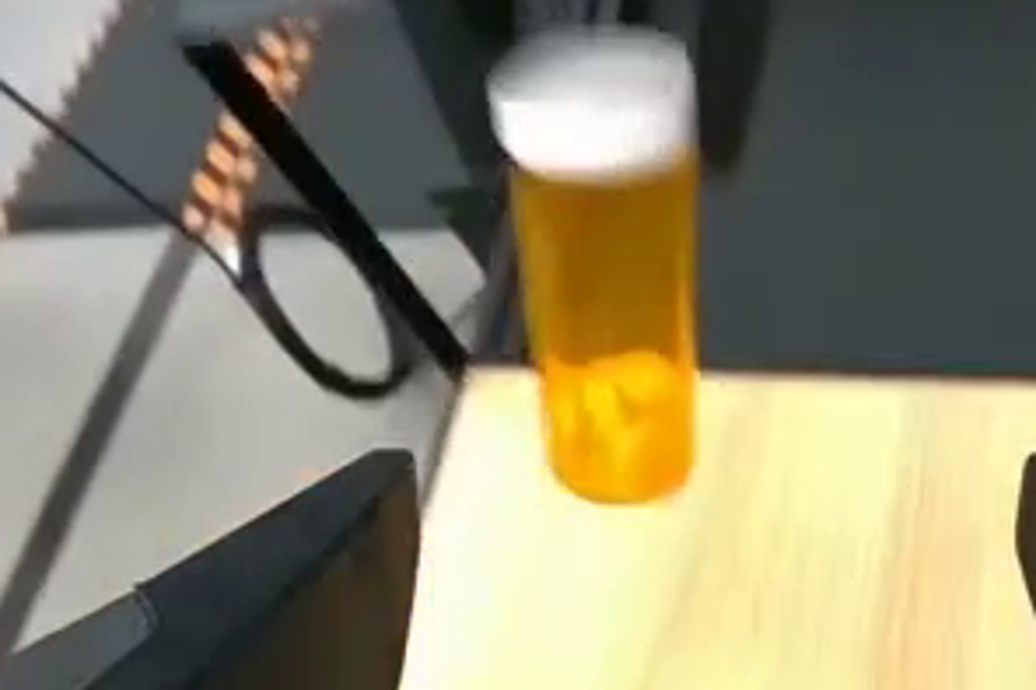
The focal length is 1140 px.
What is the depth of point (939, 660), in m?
0.238
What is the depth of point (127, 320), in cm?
179.6
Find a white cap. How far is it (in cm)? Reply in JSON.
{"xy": [589, 85], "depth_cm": 13.5}
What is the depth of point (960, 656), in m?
0.237
